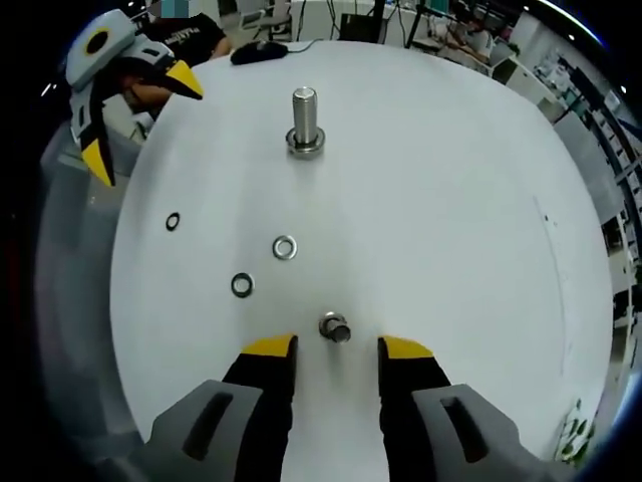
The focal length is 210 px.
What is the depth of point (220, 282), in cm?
15.0
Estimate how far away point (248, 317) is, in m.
0.143
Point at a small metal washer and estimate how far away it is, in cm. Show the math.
Location: (284, 240)
Opposite edges: (272, 247), (297, 247)
Apparent span = 297 - 272 = 25 px
Physical span: about 2.0 cm
Distance = focal length * physical span / apparent span = 210 * 2.0 / 25 = 16.8 cm
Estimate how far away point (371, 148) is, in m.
0.196
